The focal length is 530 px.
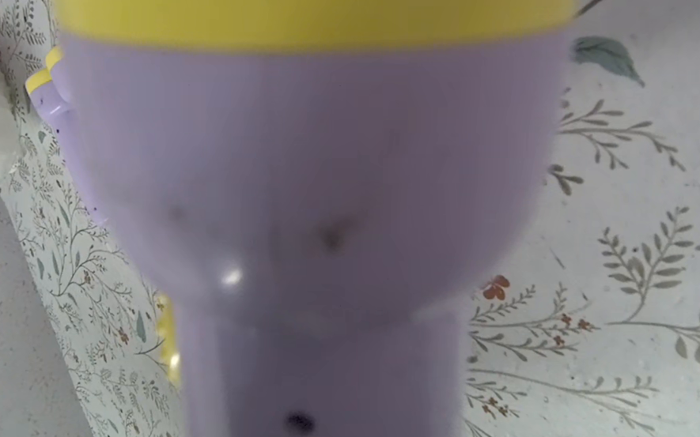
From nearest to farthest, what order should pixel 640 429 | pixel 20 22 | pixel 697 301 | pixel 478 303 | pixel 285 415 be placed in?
1. pixel 285 415
2. pixel 697 301
3. pixel 640 429
4. pixel 478 303
5. pixel 20 22

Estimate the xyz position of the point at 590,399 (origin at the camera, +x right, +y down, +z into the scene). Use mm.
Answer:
(95, 67, 220)

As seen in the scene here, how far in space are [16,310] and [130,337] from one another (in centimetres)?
33.1

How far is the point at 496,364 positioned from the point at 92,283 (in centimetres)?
45.5

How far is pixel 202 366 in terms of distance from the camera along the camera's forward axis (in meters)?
0.064

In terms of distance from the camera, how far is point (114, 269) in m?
0.503

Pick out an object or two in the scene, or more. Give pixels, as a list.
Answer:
- purple flashlight (314, 138)

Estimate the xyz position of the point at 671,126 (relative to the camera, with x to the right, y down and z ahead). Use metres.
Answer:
(0.102, -0.028, 0.172)

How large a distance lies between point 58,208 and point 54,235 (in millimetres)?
45

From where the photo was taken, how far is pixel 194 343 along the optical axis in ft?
0.208

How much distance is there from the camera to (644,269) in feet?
0.627

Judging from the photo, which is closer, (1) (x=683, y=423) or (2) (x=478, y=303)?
(1) (x=683, y=423)

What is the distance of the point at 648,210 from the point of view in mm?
185

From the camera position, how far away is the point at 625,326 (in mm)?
202

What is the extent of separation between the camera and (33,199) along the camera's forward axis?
60.5 centimetres

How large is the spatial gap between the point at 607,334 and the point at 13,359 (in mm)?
779

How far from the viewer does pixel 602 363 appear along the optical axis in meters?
0.212
